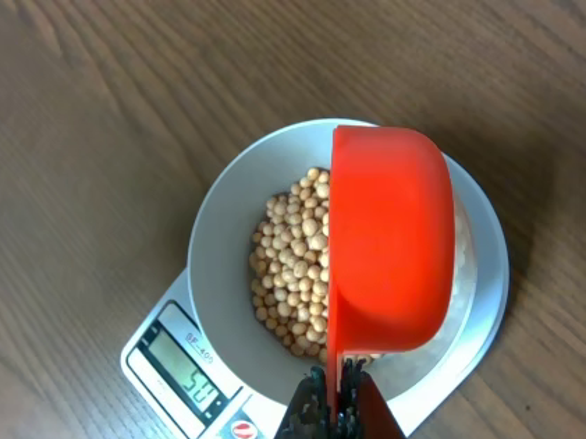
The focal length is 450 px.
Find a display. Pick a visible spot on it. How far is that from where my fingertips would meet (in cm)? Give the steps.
Where the fingertips would meet: pixel (322, 414), depth ≈ 9.5 cm
Display: pixel (177, 363), depth ≈ 26.6 cm
Forward = object depth - fingertip depth = 26.6 - 9.5 = 17.1 cm
Right of the fingertips ≈ -8.6 cm
Down from the fingertips ≈ 3.3 cm
Distance = √(forward² + right² + down²) = √(17.1² + (-8.6)² + 3.3²) = 19.4 cm
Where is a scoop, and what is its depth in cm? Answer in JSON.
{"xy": [390, 229], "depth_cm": 9.0}
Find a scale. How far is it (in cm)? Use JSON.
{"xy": [223, 418], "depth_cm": 25.6}
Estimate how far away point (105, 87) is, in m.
0.32
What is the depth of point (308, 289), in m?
0.21
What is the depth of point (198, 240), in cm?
19.8
